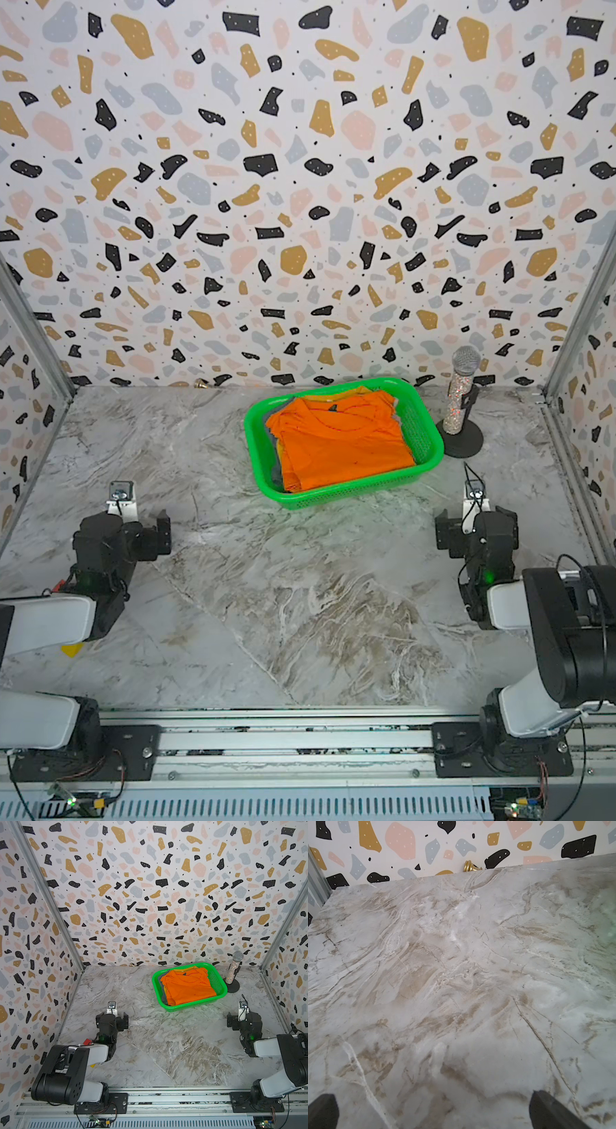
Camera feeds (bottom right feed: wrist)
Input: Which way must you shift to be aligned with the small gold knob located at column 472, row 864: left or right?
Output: right
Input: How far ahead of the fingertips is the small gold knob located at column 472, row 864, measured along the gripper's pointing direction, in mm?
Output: 386 millimetres
